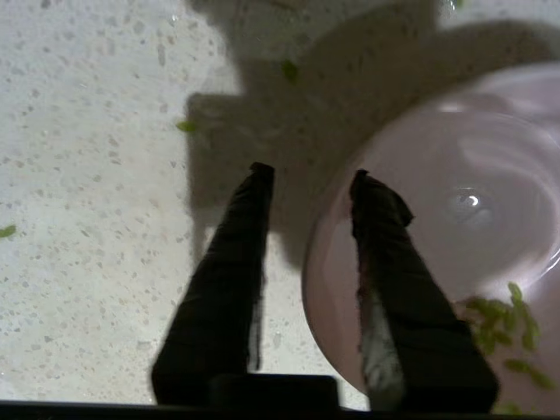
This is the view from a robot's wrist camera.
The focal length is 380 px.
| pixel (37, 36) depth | 13.8 cm. |
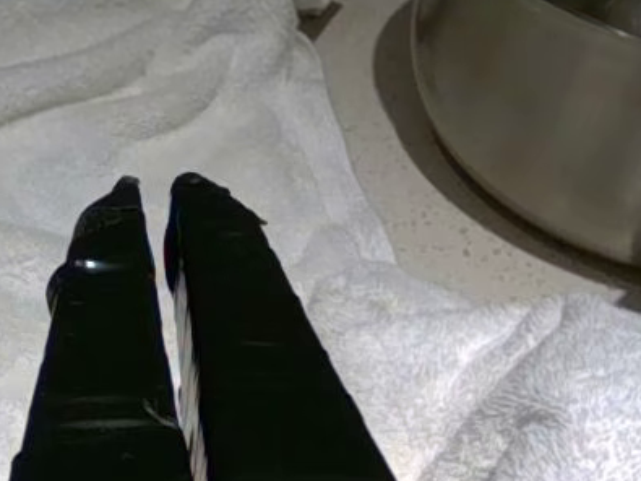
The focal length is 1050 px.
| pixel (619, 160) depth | 39.4 cm. |
